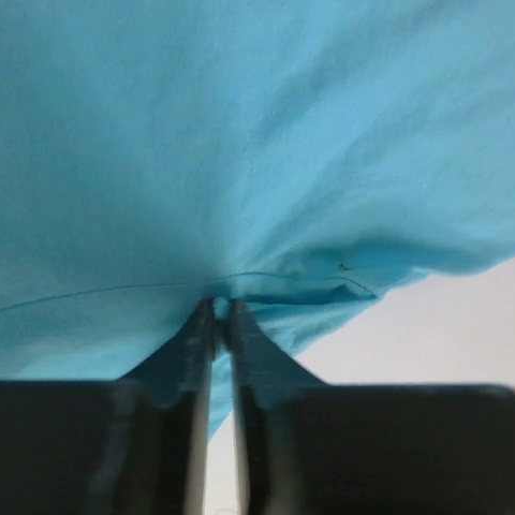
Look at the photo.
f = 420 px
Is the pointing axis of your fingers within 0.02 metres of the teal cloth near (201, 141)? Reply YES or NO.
NO.

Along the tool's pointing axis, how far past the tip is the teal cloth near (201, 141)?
0.024 metres.

